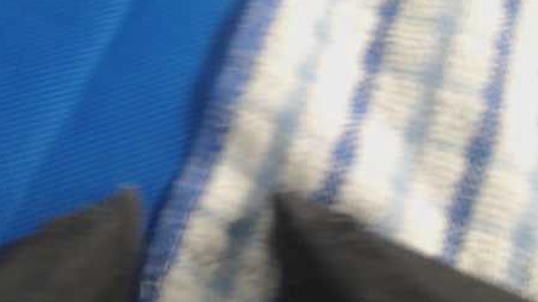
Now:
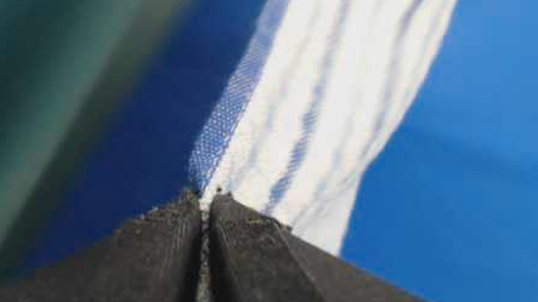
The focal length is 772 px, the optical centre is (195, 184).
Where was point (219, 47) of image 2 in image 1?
out of view
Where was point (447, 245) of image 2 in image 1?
out of view
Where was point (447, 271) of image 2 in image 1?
out of view
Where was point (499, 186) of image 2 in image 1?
out of view
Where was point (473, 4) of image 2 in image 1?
out of view
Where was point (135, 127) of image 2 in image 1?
out of view
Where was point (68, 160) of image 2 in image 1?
out of view
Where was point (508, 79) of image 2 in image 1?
out of view
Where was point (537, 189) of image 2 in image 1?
out of view
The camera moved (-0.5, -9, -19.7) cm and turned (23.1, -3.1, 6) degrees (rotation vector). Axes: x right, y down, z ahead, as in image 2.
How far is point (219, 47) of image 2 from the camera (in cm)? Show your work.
Match in image 1: out of view, so can't triangulate
Depth by eye ≈ 46.9 cm
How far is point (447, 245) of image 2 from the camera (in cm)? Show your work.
Match in image 1: out of view, so can't triangulate
Depth by eye ≈ 37.8 cm
